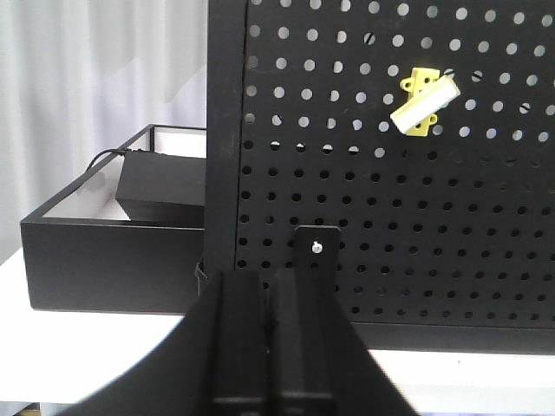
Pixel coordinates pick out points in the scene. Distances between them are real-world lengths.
The estimated distance from pixel (x=336, y=356) to pixel (x=507, y=42) is 0.229 m.
Pixel (x=388, y=24) has a depth from the camera of 0.233 m.
The estimated depth of pixel (x=507, y=42) from the camera is 0.237 m.
The actual distance between pixel (x=520, y=159) and pixel (x=349, y=99) is close to 0.111 m.
Pixel (x=293, y=361) and pixel (x=359, y=94) differ in depth, and the closer of them is pixel (x=293, y=361).
Looking at pixel (x=520, y=159) and pixel (x=336, y=356), the one further back is pixel (x=520, y=159).
Taking depth into account, pixel (x=359, y=94) and pixel (x=388, y=24) are 0.040 m apart.
